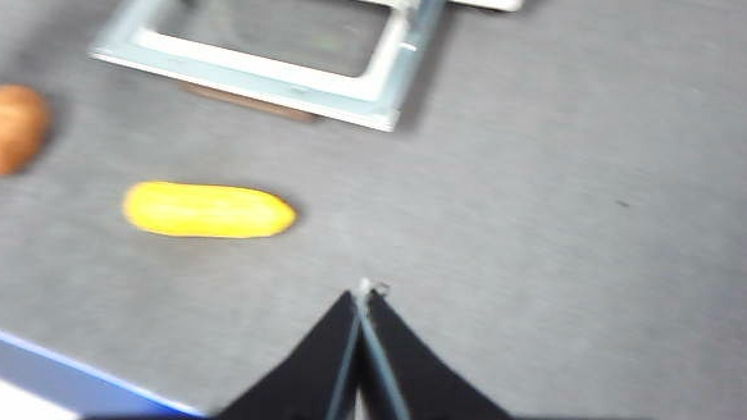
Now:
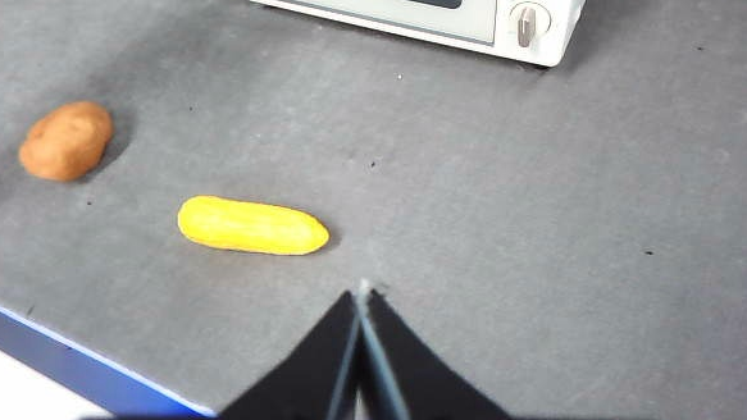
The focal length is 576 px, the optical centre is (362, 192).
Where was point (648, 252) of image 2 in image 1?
[624, 204]
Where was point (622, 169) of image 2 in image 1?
[590, 116]
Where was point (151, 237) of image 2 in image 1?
[103, 230]
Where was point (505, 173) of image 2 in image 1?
[471, 130]
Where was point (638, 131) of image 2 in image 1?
[605, 73]
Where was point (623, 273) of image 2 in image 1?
[597, 227]
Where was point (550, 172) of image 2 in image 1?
[517, 125]
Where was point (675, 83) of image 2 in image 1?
[641, 18]
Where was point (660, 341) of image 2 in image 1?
[637, 294]
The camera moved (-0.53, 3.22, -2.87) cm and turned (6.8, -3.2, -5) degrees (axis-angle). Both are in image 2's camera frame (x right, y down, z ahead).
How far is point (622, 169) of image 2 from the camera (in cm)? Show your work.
Match in image 1: (590, 116)
Lens distortion: small
Without the rotation = (590, 116) rotated by (-6.8, 3.2, 5) degrees = (629, 206)
Shift in y = 206 - 169 = 37 px
Pixels from centre = 206 - 192 = 14 px
Depth = (focal length * move down - pixels from centre * move ahead) / shift = (576 * 3.22 - 14 * (-2.87)) / 37 = (1854.72 - (-40.18)) / 37 = 1894.9 / 37 = 51.2 cm
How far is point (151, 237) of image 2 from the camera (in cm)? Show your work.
Match in image 1: (103, 230)
Lens distortion: small
Without the rotation = (103, 230) rotated by (-6.8, 3.2, 5) degrees = (133, 276)
Shift in y = 276 - 237 = 39 px
Pixels from centre = 276 - 192 = 84 px
Depth = (focal length * move down - pixels from centre * move ahead) / shift = (576 * 3.22 - 84 * (-2.87)) / 39 = (1854.72 - (-241.08)) / 39 = 2095.8 / 39 = 53.7 cm
